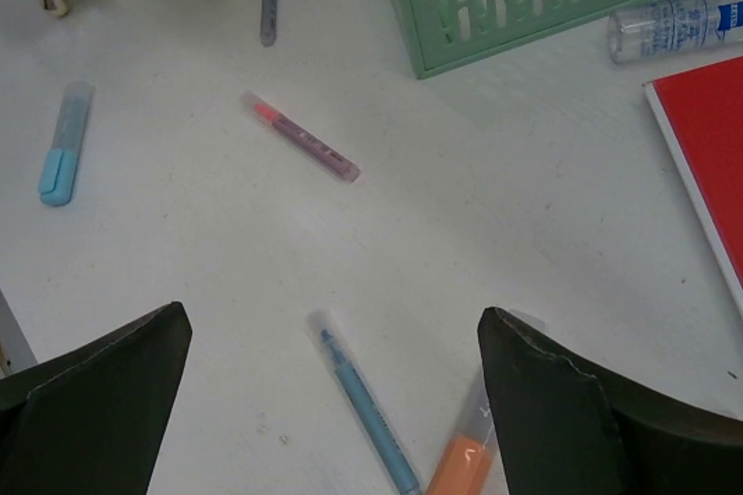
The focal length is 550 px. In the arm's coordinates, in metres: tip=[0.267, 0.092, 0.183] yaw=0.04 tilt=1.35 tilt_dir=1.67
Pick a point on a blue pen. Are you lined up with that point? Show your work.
Blue pen: at (378, 431)
Spot straight below the gripper: (420, 421)
Error right in the picture ≈ -0.022 m
Error up in the picture ≈ -0.005 m
Picture right, in the arm's axes = (cos(yaw), sin(yaw)) = (cos(0.04), sin(0.04)) = (0.999, 0.040)
Picture up, in the arm's axes = (-sin(yaw), cos(yaw)) = (-0.040, 0.999)
Move = error right · picture right + error up · picture up = -0.022 · (0.999, 0.040) + (-0.005) · (-0.040, 0.999) = (-0.022, -0.006) m
Target = tip + move = (0.267, 0.092) + (-0.022, -0.006) = (0.245, 0.086) m
Distance to move = √((-0.022)² + (-0.006)²) = 0.023 m
Lined up (within 0.02 m)? 0.023 ≥ 0.02, so no
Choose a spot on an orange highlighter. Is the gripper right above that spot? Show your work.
Orange highlighter: at (456, 487)
Spot straight below the gripper: (420, 421)
Error right in the picture ≈ 0.018 m
Error up in the picture ≈ -0.034 m
Picture right, in the arm's axes = (cos(yaw), sin(yaw)) = (cos(0.04), sin(0.04)) = (0.999, 0.040)
Picture up, in the arm's axes = (-sin(yaw), cos(yaw)) = (-0.040, 0.999)
Move = error right · picture right + error up · picture up = 0.018 · (0.999, 0.040) + (-0.034) · (-0.040, 0.999) = (0.019, -0.033) m
Target = tip + move = (0.267, 0.092) + (0.019, -0.033) = (0.286, 0.059) m
Distance to move = √(0.019² + (-0.033)²) = 0.038 m
Lined up (within 0.02 m)? 0.038 ≥ 0.02, so no
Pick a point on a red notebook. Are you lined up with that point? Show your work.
Red notebook: at (728, 117)
Spot straight below the gripper: (420, 421)
Error right in the picture ≈ 0.180 m
Error up in the picture ≈ 0.152 m
Picture right, in the arm's axes = (cos(yaw), sin(yaw)) = (cos(0.04), sin(0.04)) = (0.999, 0.040)
Picture up, in the arm's axes = (-sin(yaw), cos(yaw)) = (-0.040, 0.999)
Move = error right · picture right + error up · picture up = 0.180 · (0.999, 0.040) + 0.152 · (-0.040, 0.999) = (0.174, 0.159) m
Target = tip + move = (0.267, 0.092) + (0.174, 0.159) = (0.441, 0.251) m
Distance to move = √(0.174² + 0.159²) = 0.236 m
Lined up (within 0.02 m)? 0.236 ≥ 0.02, so no
